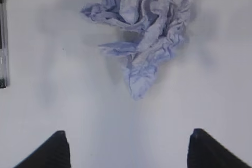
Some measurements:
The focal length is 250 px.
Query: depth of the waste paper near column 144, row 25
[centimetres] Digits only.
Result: 20.9
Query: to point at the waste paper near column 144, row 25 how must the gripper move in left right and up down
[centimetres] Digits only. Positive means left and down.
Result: [-1.7, -3.0]
